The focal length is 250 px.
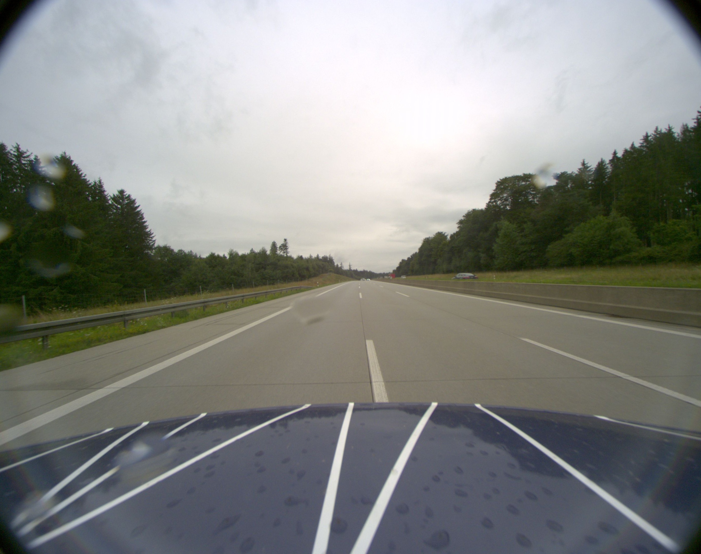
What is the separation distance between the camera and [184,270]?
7533cm

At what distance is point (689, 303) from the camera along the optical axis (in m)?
6.49

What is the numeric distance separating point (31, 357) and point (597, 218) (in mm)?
74577

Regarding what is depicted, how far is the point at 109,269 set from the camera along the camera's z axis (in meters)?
47.1

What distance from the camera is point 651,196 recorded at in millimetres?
48414

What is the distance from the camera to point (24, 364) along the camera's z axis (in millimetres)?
5246

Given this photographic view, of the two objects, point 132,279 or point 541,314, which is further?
point 132,279

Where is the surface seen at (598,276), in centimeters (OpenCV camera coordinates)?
(3171, -43, 3171)

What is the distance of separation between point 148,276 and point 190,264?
2233 cm

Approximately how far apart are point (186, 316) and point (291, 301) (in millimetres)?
8401

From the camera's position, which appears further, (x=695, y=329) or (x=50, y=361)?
(x=695, y=329)

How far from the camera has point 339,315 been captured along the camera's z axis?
1077cm

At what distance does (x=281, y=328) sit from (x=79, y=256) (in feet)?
154

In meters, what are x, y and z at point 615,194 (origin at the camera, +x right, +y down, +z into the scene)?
(68.41, -22.04, 64.00)

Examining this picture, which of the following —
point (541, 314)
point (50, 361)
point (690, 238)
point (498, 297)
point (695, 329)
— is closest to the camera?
point (50, 361)

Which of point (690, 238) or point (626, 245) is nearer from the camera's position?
point (690, 238)

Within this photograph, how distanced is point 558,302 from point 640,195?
214 feet

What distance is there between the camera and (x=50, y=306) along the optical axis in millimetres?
34504

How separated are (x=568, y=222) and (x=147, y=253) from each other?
93.6 meters

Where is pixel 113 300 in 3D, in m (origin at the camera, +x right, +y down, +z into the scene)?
(-42.57, 3.61, 43.94)

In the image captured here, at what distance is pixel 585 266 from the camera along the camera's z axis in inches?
1809

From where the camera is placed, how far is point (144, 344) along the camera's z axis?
6.86m

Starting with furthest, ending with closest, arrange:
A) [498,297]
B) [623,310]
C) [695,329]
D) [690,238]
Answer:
1. [690,238]
2. [498,297]
3. [623,310]
4. [695,329]
